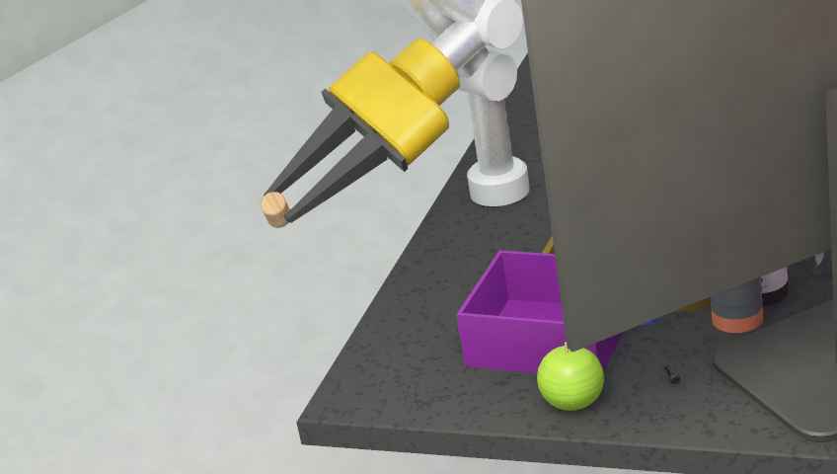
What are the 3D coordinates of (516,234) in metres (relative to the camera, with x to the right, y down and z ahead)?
(0.107, -0.003, 1.781)

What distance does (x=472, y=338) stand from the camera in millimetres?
1552

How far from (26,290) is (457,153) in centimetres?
109.9

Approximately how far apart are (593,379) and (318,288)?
2.177m

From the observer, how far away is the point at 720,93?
1291 mm

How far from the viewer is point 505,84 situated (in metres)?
1.783

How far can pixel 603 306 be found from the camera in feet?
4.349

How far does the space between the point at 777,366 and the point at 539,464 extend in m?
1.487

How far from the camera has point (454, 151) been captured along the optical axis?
4.091 meters

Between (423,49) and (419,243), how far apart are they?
23.4cm

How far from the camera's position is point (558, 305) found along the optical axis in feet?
5.366

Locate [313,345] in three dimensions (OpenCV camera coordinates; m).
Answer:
(-0.219, 0.225, 3.399)

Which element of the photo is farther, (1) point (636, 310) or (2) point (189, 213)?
(2) point (189, 213)

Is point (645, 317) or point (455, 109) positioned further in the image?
point (455, 109)

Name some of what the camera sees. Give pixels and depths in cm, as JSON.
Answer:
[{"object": "cylinder", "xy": [274, 209], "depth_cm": 163.7}]

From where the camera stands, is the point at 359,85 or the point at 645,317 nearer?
the point at 645,317

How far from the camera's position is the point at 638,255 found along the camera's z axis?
4.330 ft

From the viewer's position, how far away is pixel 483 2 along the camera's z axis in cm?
169.4
